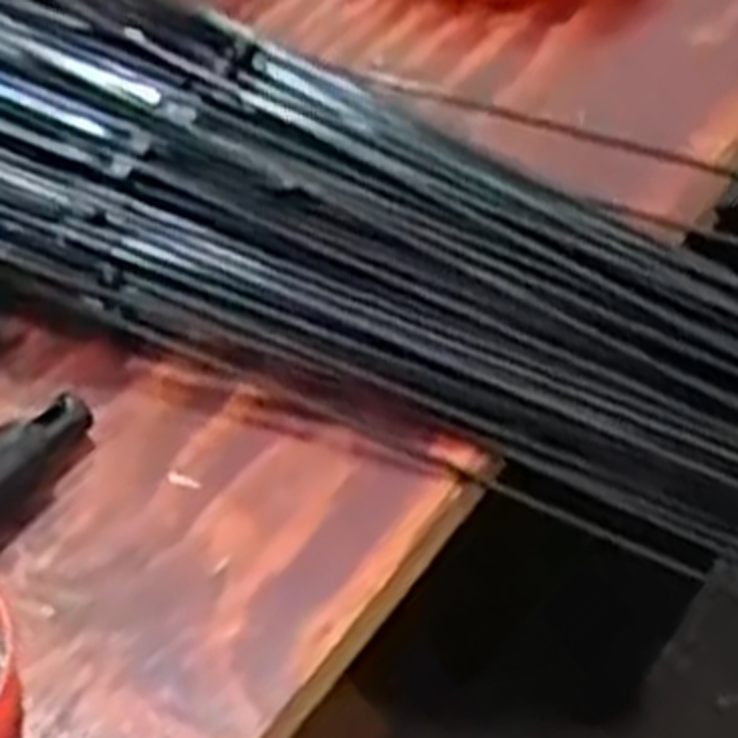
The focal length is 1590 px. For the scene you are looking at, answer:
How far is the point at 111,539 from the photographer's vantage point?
1.461 ft

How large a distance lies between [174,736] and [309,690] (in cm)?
3.7

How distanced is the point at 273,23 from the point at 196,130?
17.3 centimetres

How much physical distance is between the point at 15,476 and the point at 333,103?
17.7cm

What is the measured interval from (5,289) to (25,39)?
0.326 ft

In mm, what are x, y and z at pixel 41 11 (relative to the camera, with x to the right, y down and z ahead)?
(-115, -125, 568)

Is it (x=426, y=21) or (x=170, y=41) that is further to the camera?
(x=426, y=21)

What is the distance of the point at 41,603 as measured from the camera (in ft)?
1.40

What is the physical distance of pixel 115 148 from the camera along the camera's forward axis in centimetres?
51.9

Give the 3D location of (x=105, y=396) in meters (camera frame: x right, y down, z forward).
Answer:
(-0.081, 0.008, 0.489)

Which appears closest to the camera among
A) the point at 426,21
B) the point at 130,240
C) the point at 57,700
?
the point at 57,700

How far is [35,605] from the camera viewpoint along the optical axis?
0.42 meters

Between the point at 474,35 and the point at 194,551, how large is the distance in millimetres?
316

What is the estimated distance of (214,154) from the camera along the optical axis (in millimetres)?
521

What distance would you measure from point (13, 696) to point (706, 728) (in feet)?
3.15

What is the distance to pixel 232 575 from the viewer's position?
43.2 cm

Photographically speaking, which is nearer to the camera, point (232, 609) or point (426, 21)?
point (232, 609)

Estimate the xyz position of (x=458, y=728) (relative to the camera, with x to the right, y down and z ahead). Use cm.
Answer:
(7.3, 29.1, 127.6)

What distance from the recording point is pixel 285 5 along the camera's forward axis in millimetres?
692

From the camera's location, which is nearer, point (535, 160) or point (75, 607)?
point (75, 607)

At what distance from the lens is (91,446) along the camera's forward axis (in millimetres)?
474

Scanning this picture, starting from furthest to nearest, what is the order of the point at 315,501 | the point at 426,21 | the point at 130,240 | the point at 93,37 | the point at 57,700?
the point at 426,21 > the point at 93,37 > the point at 130,240 > the point at 315,501 > the point at 57,700

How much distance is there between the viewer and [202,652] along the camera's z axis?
412mm
